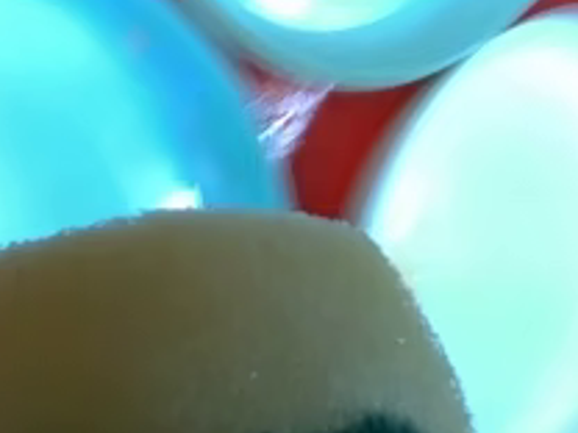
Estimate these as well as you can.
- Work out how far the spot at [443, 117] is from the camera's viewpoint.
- 0.308 meters.
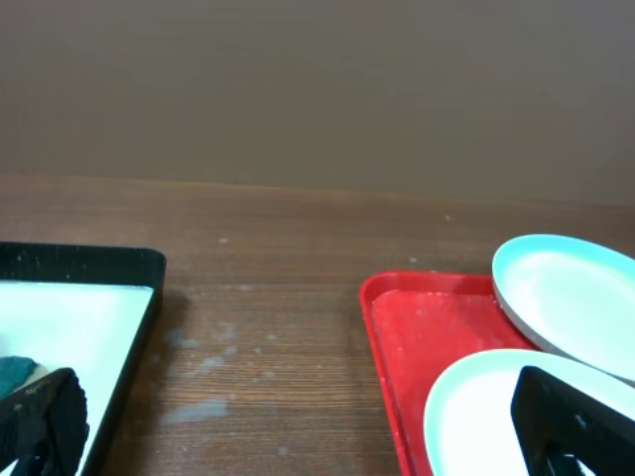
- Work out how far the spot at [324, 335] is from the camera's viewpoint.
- 0.357 meters.
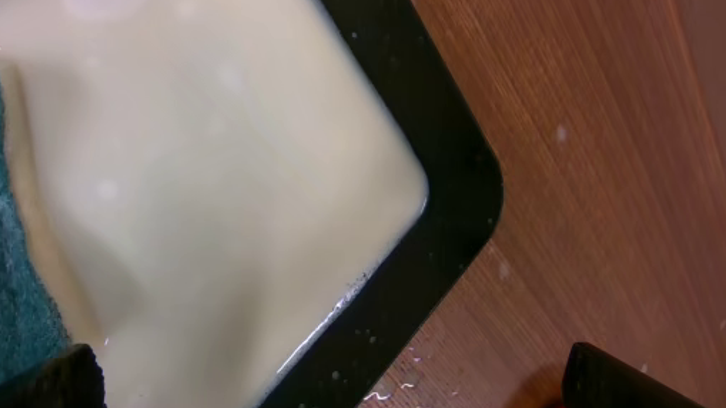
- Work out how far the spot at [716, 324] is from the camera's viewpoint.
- 0.430 meters.
